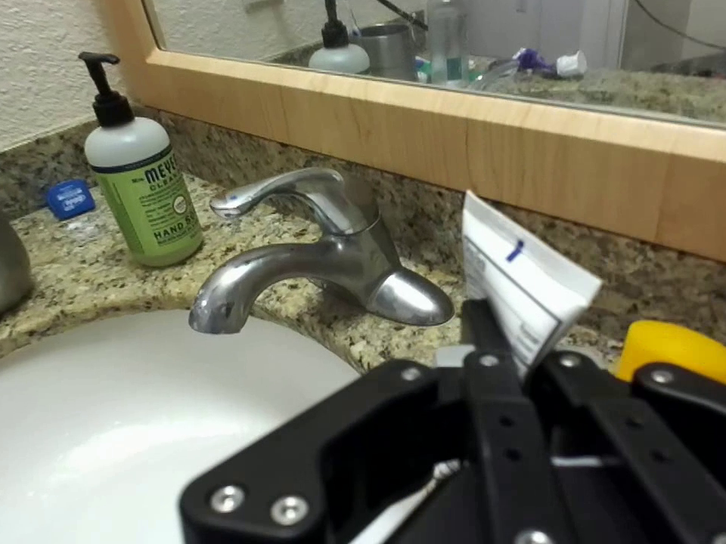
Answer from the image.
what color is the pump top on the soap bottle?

Black

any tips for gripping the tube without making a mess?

Hold it gently near the flat crimped end, so you don't squeeze the contents out.

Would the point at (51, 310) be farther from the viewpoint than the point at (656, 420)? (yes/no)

Yes.

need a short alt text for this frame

A black gripper beside a bathroom sink with a metal faucet, a pump soap bottle and a speckled stone counter.

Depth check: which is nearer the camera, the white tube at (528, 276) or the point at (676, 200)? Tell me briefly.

The white tube at (528, 276).

